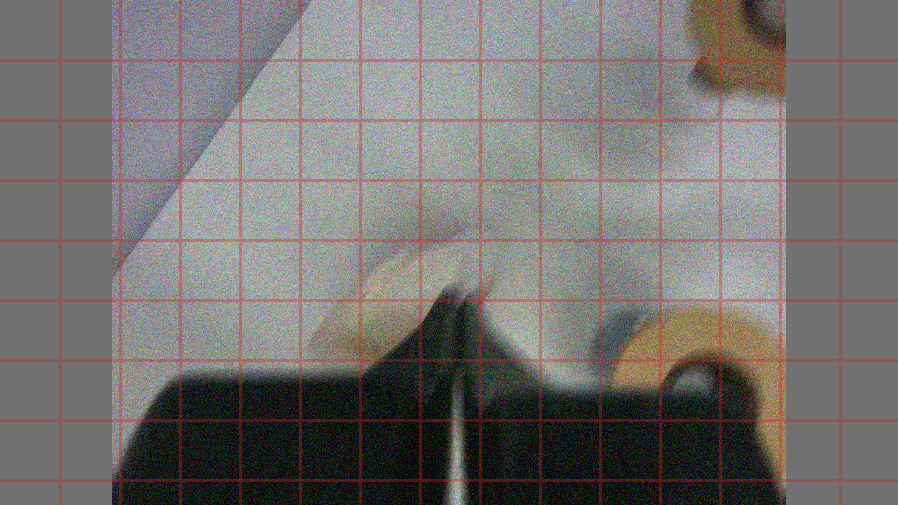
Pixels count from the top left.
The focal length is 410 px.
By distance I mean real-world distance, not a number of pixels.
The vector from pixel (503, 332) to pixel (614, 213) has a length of 162mm.
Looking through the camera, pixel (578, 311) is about 406mm away.
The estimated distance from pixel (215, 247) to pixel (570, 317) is 386mm.
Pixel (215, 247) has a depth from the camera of 448mm.
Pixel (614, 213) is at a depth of 408mm.
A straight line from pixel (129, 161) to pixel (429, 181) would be 287mm long.
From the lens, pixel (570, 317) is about 406mm away.
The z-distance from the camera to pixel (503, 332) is 412mm.
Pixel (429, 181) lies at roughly 428mm from the camera.
